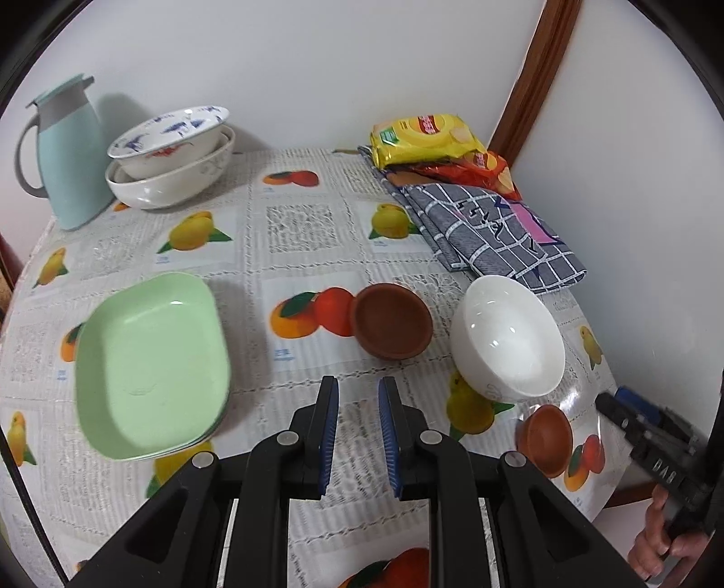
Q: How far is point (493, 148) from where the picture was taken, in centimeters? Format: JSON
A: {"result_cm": 53.5}
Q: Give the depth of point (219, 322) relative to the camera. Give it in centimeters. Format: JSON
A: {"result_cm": 17.5}
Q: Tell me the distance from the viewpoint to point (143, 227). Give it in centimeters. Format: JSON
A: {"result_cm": 26.4}
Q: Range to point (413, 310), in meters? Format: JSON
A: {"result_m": 0.240}
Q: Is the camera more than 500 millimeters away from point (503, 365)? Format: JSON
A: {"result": false}
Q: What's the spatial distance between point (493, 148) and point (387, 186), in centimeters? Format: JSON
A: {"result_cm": 38.6}
